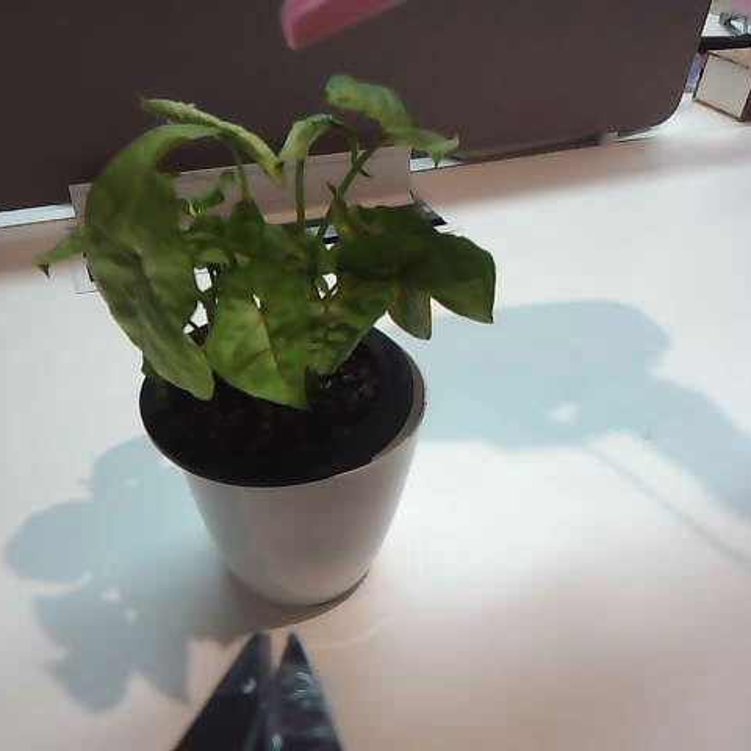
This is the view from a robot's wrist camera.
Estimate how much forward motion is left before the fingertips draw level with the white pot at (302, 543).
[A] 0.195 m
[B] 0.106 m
A
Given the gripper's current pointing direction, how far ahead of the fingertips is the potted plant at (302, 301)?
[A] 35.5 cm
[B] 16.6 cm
B
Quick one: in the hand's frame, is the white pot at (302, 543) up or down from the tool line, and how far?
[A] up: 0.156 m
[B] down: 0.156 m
B
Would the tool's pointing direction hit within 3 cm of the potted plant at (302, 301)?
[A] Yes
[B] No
A
